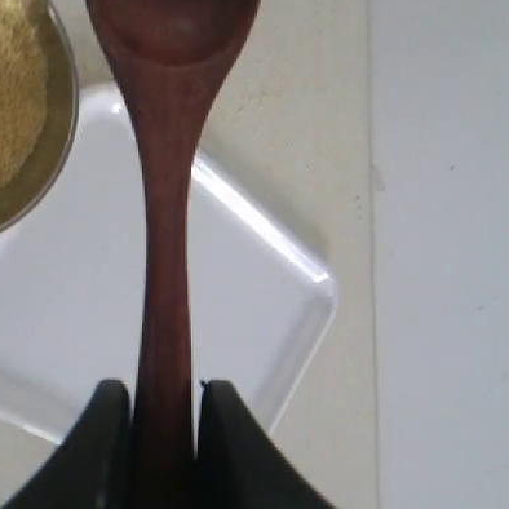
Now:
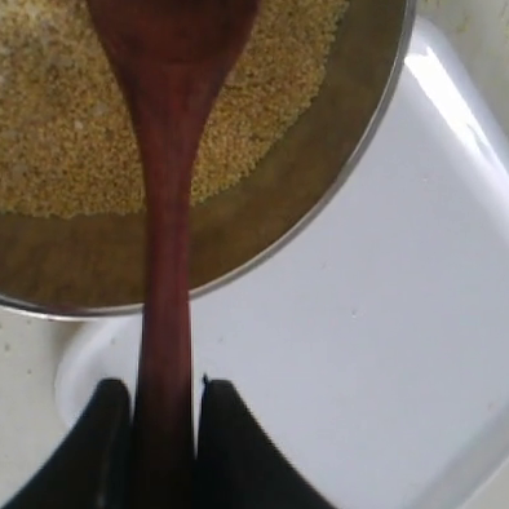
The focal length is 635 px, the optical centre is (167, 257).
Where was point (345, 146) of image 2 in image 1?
[61, 146]
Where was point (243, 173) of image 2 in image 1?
[13, 175]
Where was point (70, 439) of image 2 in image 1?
on the gripper
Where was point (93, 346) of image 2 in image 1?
out of view
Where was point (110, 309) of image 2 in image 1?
out of view
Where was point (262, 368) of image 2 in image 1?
[78, 333]
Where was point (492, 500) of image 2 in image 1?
[297, 432]
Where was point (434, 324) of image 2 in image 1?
[201, 288]
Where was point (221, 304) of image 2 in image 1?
[34, 285]
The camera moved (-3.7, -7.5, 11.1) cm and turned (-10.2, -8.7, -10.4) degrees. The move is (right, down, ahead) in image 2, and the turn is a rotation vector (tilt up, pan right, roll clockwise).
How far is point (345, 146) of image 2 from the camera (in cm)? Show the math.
In image 1: (61, 146)
Lens distortion: small
Corrected for the turn = (61, 146) rotated by (10.2, 8.7, 10.4) degrees = (188, 17)
Disparity in x = 188 − 345 = -157 px
Pixels from centre = 188 − 167 = 21 px
Depth = (focal length × move right − pixels from centre × move ahead) / disparity = (635 × (-3.7) − 21 × 11.1) / (-157) = (-2349.5 − 233.1) / (-157) = -2582.6 / (-157) = 16.4 cm
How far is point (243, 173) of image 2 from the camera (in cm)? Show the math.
In image 1: (13, 175)
Lens distortion: small
Corrected for the turn = (13, 175) rotated by (10.2, 8.7, 10.4) degrees = (135, 41)
Disparity in y = 41 − 173 = -132 px
Pixels from centre = 41 − 257 = -216 px
Depth = (focal length × move down − pixels from centre × move ahead) / disparity = (635 × (-7.5) − (-216) × 11.1) / (-132) = (-4762.5 − (-2397.6)) / (-132) = -2364.9 / (-132) = 17.9 cm
